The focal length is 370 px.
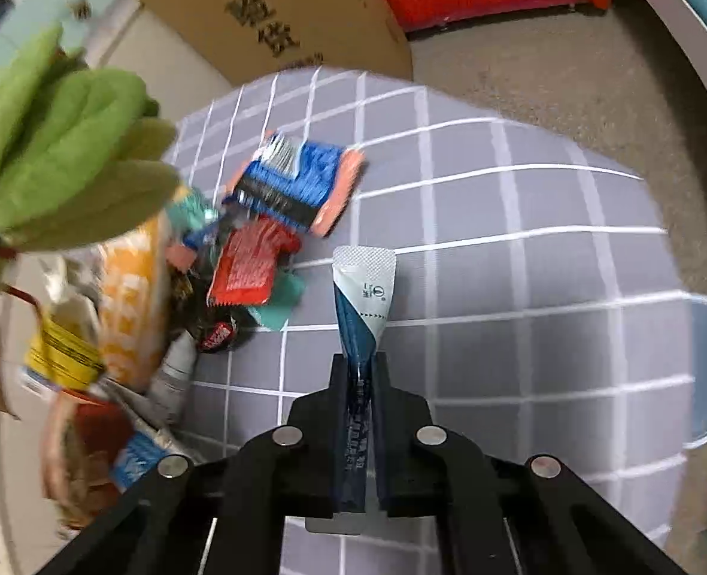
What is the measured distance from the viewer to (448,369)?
5.61 inches

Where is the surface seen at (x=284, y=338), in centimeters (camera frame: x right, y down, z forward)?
(-3.5, 2.6, 18.5)

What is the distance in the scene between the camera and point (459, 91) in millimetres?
1000

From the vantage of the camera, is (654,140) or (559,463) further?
(654,140)

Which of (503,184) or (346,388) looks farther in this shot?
(503,184)

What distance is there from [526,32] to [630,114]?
0.479m

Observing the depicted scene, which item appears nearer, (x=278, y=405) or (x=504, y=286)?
(x=504, y=286)

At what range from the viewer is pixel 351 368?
114 mm

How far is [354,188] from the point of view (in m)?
0.188

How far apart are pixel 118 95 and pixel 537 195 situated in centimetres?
15.6

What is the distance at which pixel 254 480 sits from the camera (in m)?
0.066

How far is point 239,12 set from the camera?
690 mm

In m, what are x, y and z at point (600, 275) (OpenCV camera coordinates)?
(0.097, -0.004, 0.121)

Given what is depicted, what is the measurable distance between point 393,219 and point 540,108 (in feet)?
3.228

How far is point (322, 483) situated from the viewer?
7.0 cm

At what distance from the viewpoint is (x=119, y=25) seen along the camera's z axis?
0.606 metres

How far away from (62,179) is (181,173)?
242 mm

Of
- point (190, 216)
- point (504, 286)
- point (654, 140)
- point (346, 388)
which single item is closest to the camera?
point (346, 388)

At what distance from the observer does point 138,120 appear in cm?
7.5

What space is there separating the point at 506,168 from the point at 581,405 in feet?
0.348

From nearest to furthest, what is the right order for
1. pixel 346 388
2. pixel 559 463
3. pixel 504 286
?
pixel 559 463
pixel 346 388
pixel 504 286

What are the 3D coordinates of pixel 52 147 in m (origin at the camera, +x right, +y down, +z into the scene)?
(-0.071, -0.032, 0.060)

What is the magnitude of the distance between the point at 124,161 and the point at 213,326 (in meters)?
0.124
